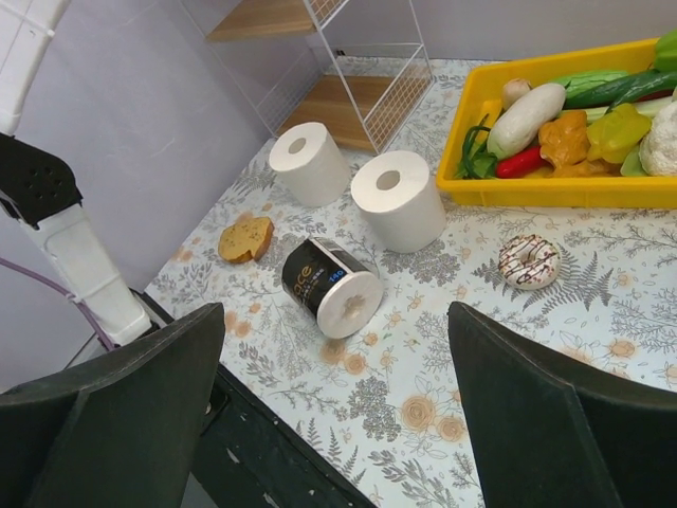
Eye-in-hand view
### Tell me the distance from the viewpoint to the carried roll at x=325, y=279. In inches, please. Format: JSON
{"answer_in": 20}

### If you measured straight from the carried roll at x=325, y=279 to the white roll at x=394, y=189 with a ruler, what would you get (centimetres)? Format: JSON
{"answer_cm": 15}

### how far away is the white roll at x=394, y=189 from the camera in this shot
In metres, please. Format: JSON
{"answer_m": 0.54}

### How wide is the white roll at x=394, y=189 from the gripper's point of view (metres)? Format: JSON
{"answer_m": 0.10}

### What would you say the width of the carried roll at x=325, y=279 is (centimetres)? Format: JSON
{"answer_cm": 9}

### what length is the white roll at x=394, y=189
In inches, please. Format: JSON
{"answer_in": 6}

